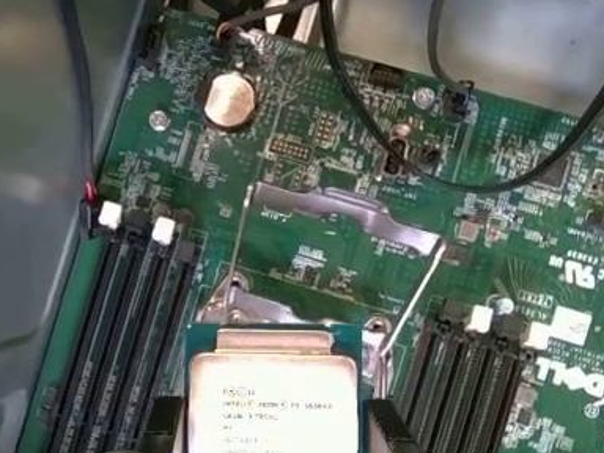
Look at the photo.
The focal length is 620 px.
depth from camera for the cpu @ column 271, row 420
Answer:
approximately 14 cm
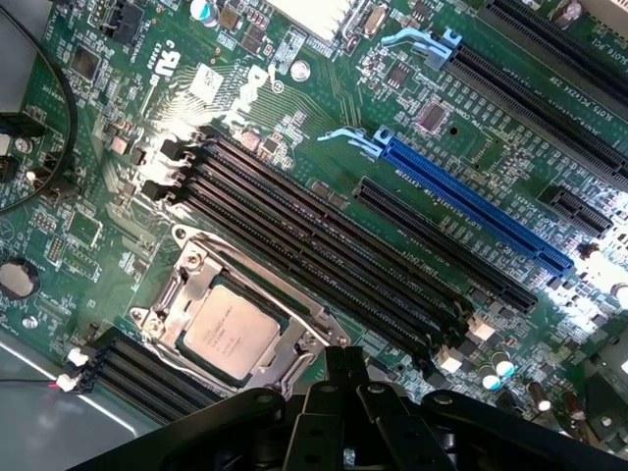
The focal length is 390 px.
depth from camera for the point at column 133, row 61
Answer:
approximately 17 cm
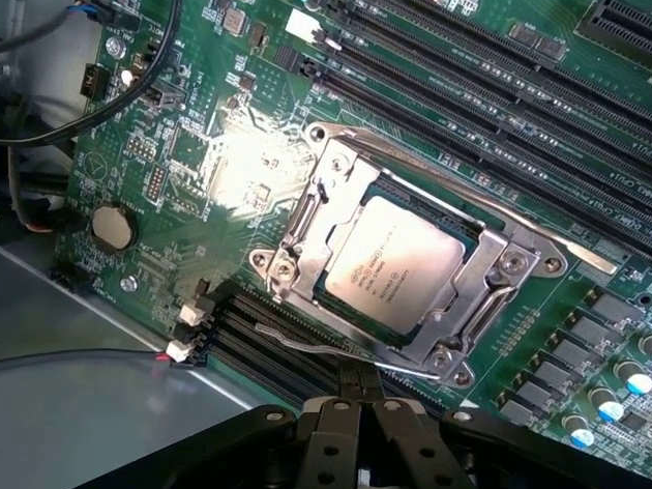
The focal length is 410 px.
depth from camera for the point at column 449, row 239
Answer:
approximately 14 cm
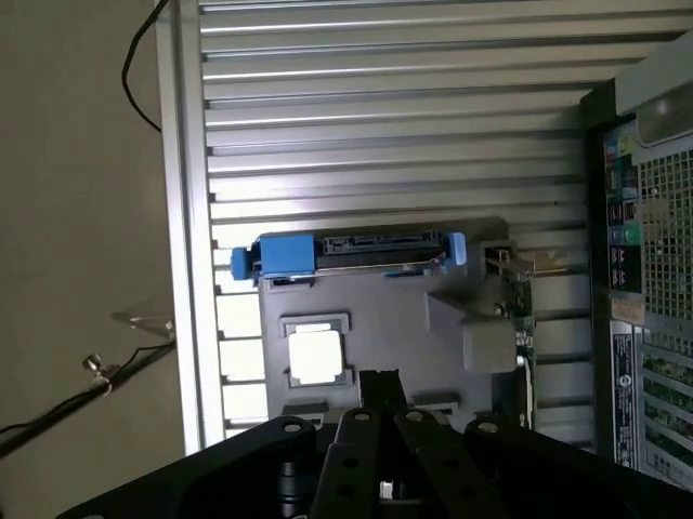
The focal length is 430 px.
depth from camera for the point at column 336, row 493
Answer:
approximately 8 cm
